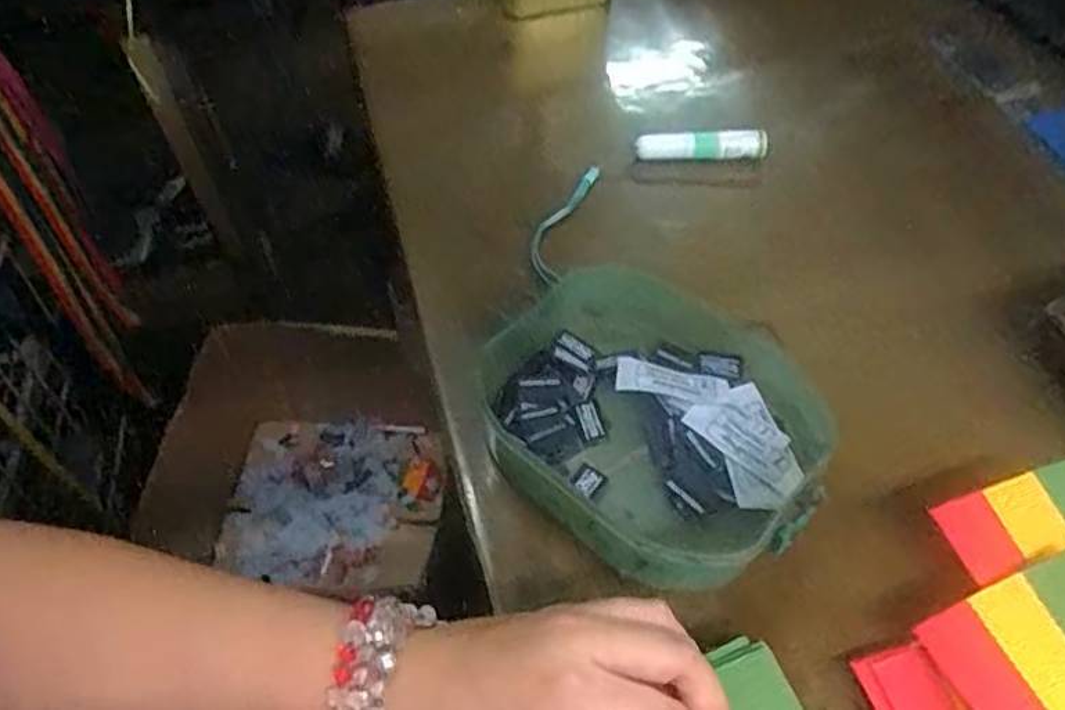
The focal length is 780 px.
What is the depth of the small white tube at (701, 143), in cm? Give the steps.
Opposite edges: (633, 146), (769, 145)
Real size ~ 9.2 cm
Size in pixels = sqrt((769 - 633)**2 + (146 - 145)**2) = 136 px
Depth = focal length * real size / size in pixels = 780 * 9.2 / 136 = 52.8 cm
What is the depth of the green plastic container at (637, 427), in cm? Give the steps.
Opposite edges: (522, 312), (792, 539)
Real size ~ 17.8 cm
Size in pixels = sqrt((792 - 522)**2 + (539 - 312)**2) = 353 px
Depth = focal length * real size / size in pixels = 780 * 17.8 / 353 = 39.3 cm
